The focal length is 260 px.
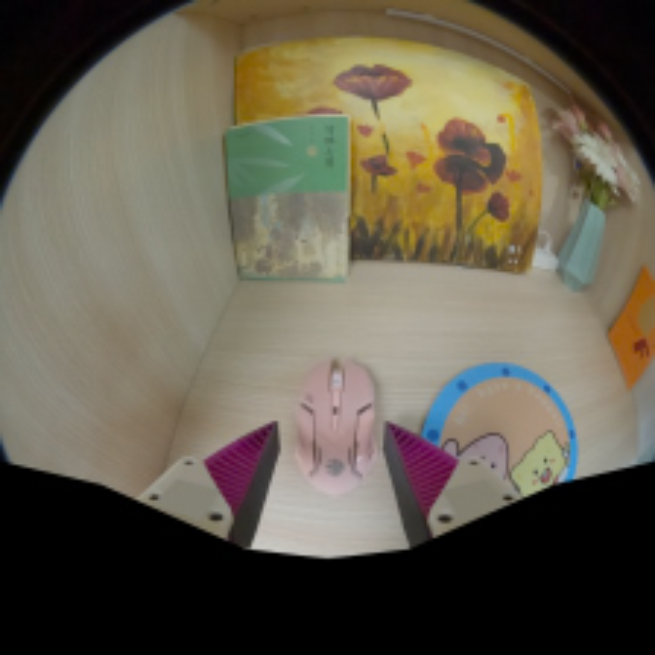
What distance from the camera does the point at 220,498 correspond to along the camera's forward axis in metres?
0.077

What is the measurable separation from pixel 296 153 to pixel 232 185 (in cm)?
10.1

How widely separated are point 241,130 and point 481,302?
1.358ft

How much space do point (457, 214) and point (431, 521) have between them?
0.385 m

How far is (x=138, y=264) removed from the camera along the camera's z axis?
172mm

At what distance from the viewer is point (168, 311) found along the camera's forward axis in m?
0.220

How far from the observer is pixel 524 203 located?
0.281m

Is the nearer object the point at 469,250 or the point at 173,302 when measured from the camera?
the point at 173,302

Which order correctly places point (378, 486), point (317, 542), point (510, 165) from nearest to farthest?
point (317, 542), point (378, 486), point (510, 165)

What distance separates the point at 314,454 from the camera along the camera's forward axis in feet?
0.570

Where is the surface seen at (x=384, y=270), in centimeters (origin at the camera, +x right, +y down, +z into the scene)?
(8.6, -8.6, 37.9)

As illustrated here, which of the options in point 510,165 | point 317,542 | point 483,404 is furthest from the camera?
point 510,165

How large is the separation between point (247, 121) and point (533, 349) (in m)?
0.521

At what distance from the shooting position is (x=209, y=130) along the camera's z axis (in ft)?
0.729

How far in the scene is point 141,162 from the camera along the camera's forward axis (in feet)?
0.458

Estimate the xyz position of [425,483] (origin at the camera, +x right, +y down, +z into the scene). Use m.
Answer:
(0.043, 0.069, 0.091)

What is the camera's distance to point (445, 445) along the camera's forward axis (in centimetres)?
19.4

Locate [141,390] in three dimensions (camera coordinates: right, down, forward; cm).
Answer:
(-16.6, 5.7, 17.8)

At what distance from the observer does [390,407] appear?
229 mm

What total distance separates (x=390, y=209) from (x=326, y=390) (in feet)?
0.895

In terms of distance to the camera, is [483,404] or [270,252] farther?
[270,252]

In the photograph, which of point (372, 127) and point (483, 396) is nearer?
point (483, 396)

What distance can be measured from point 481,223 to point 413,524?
401mm
